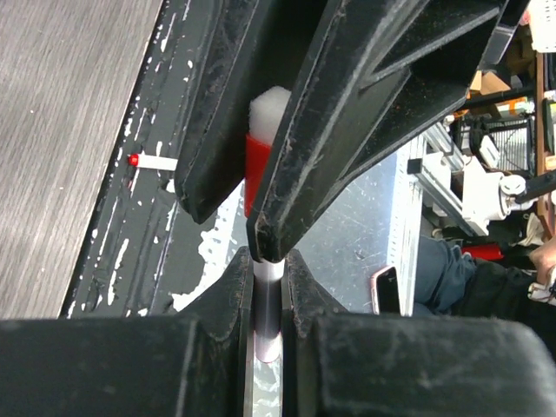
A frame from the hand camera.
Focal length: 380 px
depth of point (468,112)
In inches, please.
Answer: 137.7 inches.
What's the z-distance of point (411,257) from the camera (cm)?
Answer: 68.9 centimetres.
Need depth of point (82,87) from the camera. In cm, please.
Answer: 26.7 centimetres.
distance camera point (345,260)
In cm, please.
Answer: 51.7 centimetres.
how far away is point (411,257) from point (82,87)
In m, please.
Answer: 0.597 metres.
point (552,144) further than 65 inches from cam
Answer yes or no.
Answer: Yes.
